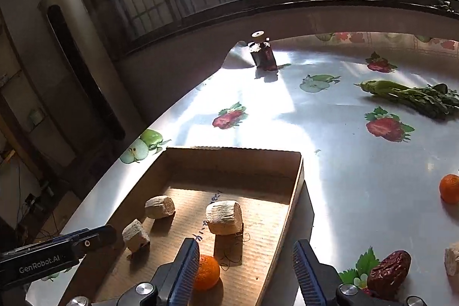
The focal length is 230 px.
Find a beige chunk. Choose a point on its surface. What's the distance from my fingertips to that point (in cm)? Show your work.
Where the fingertips would meet: at (246, 247), depth ~ 12.9 cm
Beige chunk: at (223, 216), depth ~ 21.8 cm
Ahead = object depth - fingertip depth = 21.8 - 12.9 = 8.9 cm
Right of the fingertips ~ -2.0 cm
Down from the fingertips ~ -0.5 cm
Straight-line distance = sqrt(ahead**2 + right**2 + down**2) = sqrt(8.9**2 + (-2.0)**2 + (-0.5)**2) = 9.1 cm
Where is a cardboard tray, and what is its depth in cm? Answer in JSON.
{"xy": [264, 180], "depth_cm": 27.4}
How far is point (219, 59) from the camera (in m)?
1.332
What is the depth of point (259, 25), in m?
1.073
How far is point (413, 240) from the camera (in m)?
0.172
